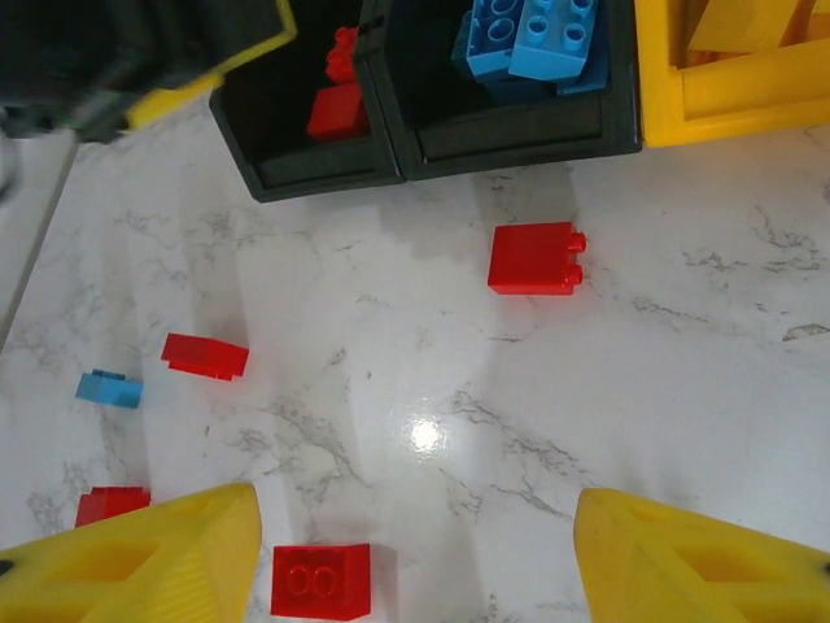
Input: The yellow plastic bin at x=773, y=90 right of hand? Yes or no?
Output: yes
Input: Relative to where the small blue lego at x=105, y=388 is in the frame, is the small blue brick at x=494, y=22 up or down?
Output: up
Input: With the small blue brick at x=494, y=22 as reference, answer right or left: where is the yellow plastic bin at x=773, y=90 in the image?
Output: right
Input: which way should the gripper go, right or left, to line up with the small blue lego at x=105, y=388?
Output: left
Input: which way does the small blue lego at x=105, y=388 move in the image to get to the yellow plastic bin at x=773, y=90, up or down?
Output: up
Input: Benchmarked against the small blue lego at x=105, y=388, is the small blue brick at x=494, y=22 farther or closer from the viewer's standpoint?
Output: closer
Input: Is the small blue lego at x=105, y=388 farther from the camera or closer to it than the yellow plastic bin at x=773, y=90?
Output: farther
